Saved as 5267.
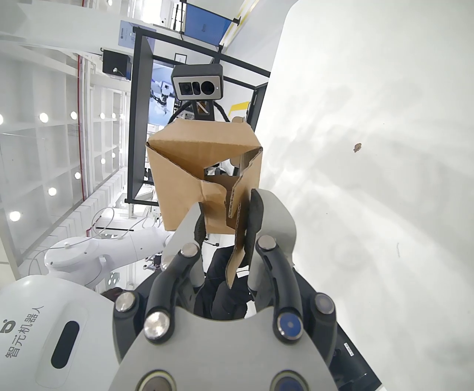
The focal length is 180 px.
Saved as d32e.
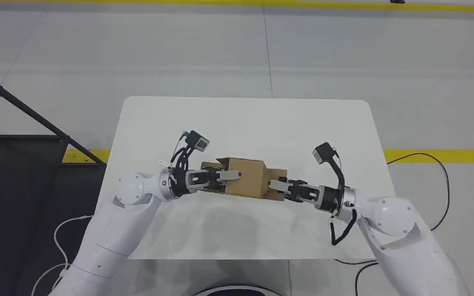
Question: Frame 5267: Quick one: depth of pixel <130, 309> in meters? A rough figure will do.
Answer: 0.07 m

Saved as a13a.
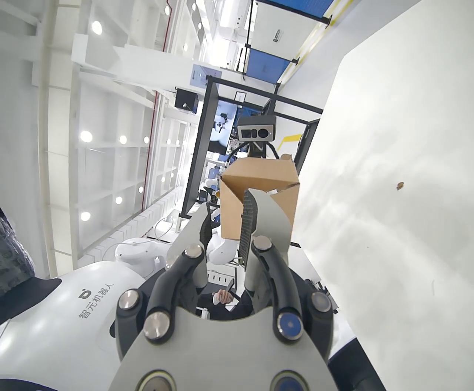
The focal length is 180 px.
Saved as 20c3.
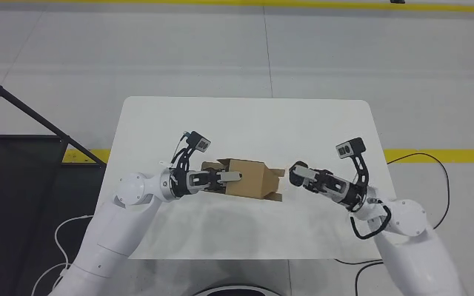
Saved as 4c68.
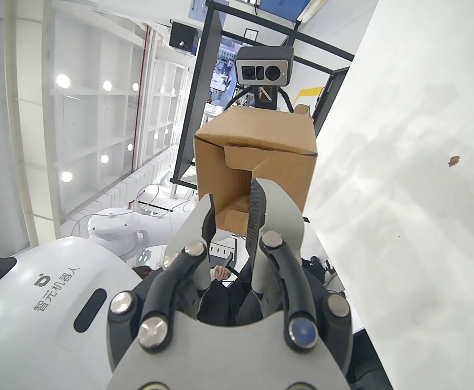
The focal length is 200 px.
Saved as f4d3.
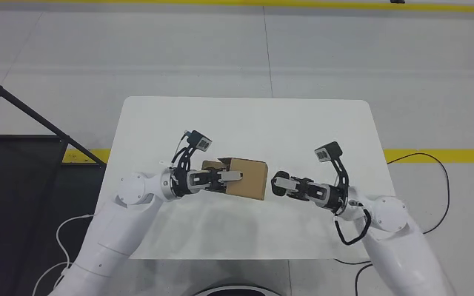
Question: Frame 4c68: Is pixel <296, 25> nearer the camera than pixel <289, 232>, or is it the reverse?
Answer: pixel <289, 232>

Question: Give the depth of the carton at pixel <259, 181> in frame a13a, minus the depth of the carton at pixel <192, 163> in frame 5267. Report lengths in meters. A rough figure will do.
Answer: 0.08 m

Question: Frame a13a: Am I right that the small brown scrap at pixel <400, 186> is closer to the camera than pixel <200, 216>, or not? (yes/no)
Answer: no

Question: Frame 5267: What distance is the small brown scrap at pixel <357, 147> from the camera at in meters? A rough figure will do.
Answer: 0.27 m

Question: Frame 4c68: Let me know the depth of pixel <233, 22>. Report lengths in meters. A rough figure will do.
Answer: 3.52 m

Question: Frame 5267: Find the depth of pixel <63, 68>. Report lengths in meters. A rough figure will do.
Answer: 3.47 m

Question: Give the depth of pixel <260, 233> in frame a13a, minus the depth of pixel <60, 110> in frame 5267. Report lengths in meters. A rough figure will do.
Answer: -3.65 m

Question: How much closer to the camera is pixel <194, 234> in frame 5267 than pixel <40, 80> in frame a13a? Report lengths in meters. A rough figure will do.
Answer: 2.28 m

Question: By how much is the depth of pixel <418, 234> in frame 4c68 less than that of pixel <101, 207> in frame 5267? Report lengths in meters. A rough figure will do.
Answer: 4.58 m

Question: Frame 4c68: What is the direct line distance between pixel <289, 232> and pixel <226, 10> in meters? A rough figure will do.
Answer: 0.98 m

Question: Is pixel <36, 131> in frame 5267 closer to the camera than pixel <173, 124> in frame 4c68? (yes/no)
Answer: yes

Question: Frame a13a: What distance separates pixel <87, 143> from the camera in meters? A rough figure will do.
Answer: 3.45 m

